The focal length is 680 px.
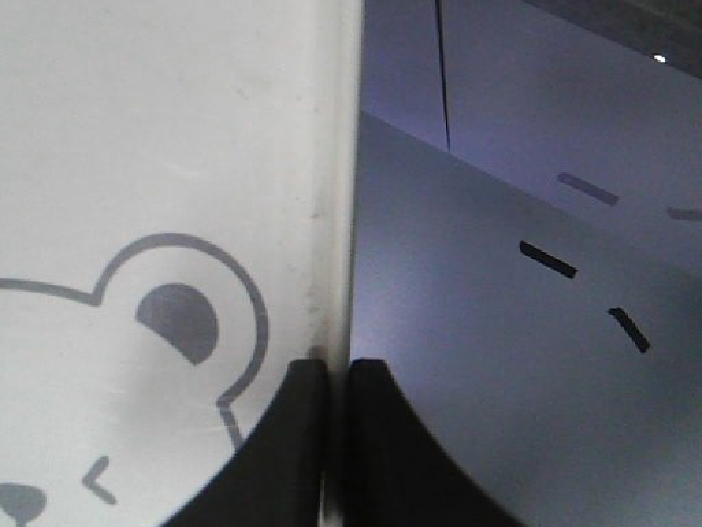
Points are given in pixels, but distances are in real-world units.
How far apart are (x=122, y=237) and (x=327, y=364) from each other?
2.11 inches

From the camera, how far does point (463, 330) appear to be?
1.091 metres

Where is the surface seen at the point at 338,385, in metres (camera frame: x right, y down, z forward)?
(-0.002, 0.021, 0.118)

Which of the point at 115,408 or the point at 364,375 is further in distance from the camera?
the point at 115,408

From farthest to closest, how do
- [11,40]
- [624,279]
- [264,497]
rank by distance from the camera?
[624,279], [11,40], [264,497]

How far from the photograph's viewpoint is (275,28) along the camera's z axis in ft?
0.427

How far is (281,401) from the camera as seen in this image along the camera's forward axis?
0.326 ft

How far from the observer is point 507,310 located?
1.079 m

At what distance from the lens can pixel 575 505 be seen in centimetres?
103.6

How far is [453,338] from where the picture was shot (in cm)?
109.3

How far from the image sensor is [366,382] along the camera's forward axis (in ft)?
0.350

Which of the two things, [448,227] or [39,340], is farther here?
[448,227]

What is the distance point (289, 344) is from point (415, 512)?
0.060m

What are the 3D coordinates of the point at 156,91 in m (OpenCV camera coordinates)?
(-0.039, -0.035, 0.136)

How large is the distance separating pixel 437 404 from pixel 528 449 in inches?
5.94

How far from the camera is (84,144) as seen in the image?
0.139m

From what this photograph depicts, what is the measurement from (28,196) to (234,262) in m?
0.048

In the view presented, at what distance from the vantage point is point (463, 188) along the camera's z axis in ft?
3.680

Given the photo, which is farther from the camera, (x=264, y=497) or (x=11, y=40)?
(x=11, y=40)

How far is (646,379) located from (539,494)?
0.235 meters

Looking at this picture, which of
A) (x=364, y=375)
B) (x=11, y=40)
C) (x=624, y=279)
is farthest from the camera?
(x=624, y=279)

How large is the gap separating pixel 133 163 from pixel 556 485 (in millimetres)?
1035

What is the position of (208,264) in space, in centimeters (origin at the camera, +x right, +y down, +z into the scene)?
(-2.8, 0.0, 13.5)
